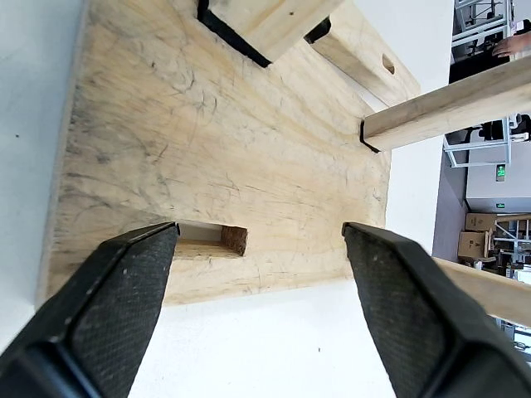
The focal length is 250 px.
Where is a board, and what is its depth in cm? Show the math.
Location: (181, 130)
Endpoints: (214, 297), (217, 36)
Span in the image = sqrt((217 - 214)^2 + (297 - 36)^2) = 261 px
Real span: about 11.3 cm
Distance = focal length * real span / span in the image = 250 * 11.3 / 261 = 10.8 cm
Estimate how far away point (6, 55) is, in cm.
7.5
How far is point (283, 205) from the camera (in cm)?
13.3
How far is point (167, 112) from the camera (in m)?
0.095
